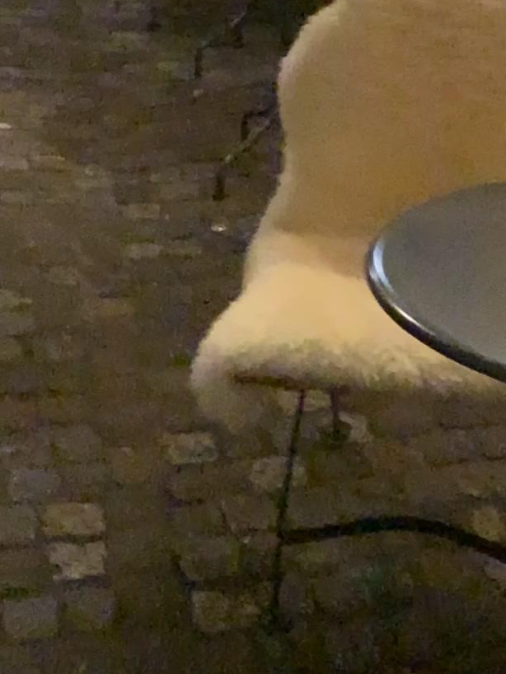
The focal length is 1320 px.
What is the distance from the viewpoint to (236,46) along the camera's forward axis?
4.07 meters

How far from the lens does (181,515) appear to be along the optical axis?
211cm

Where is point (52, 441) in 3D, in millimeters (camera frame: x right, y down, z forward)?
(-341, 177, 2264)

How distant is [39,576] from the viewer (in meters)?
1.97

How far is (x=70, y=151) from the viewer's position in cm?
335

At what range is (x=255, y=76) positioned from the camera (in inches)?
151

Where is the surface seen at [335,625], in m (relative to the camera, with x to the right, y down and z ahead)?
(0.12, 0.41, 1.89)

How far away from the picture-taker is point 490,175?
1.83 metres

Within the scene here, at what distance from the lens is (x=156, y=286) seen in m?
2.74

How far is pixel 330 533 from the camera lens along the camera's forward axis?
6.73ft

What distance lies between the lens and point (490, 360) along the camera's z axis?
1.06 meters

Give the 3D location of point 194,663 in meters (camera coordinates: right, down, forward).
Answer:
(-0.08, 0.45, 1.84)
